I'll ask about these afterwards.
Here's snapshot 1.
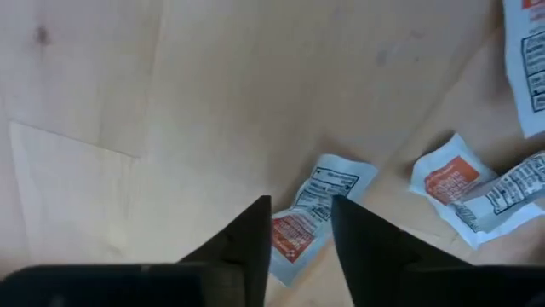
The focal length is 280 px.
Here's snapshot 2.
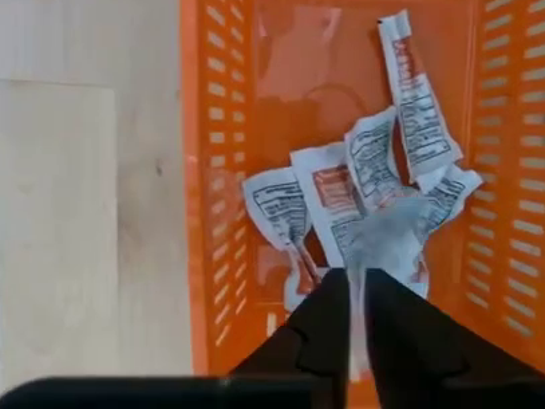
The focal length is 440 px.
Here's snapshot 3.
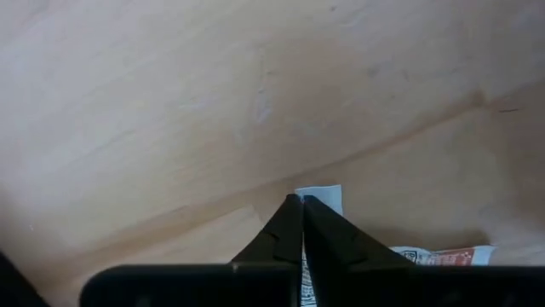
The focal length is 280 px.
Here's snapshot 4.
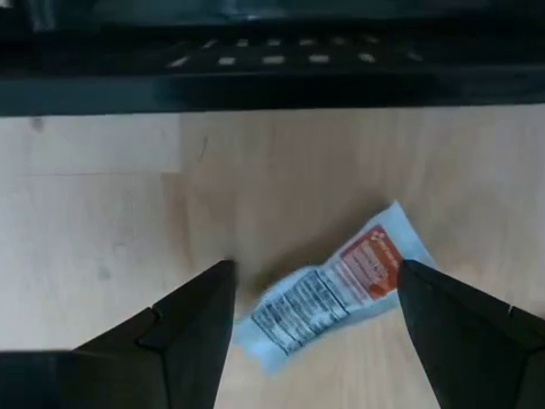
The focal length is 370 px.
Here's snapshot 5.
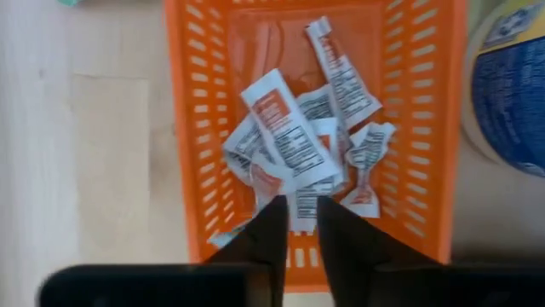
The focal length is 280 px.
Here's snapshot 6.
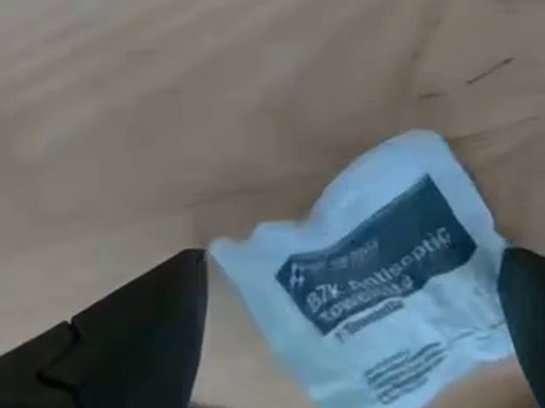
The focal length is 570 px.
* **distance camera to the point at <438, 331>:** 10.9 centimetres
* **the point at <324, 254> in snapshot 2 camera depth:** 16.6 centimetres
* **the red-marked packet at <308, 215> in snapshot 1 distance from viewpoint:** 11.2 centimetres
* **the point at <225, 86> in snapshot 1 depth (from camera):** 8.9 centimetres
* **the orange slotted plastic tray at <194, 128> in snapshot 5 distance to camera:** 11.8 centimetres
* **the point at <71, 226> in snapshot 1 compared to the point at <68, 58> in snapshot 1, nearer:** the point at <68, 58> in snapshot 1
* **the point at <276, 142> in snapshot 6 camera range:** 9.6 centimetres
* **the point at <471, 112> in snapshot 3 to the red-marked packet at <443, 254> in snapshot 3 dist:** 5.4 centimetres
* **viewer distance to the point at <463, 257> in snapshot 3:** 10.4 centimetres
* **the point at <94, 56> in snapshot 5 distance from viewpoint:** 16.0 centimetres
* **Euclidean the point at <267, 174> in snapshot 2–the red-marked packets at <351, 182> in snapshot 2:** 3.2 centimetres
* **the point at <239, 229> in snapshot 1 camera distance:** 7.5 centimetres
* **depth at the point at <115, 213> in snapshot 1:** 12.1 centimetres
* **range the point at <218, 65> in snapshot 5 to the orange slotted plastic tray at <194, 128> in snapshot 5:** 4.3 centimetres
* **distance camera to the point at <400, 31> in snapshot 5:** 13.8 centimetres
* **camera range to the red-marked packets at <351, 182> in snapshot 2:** 16.2 centimetres
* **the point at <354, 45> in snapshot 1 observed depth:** 8.2 centimetres
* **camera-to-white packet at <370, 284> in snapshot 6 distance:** 10.3 centimetres
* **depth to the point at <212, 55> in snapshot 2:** 12.5 centimetres
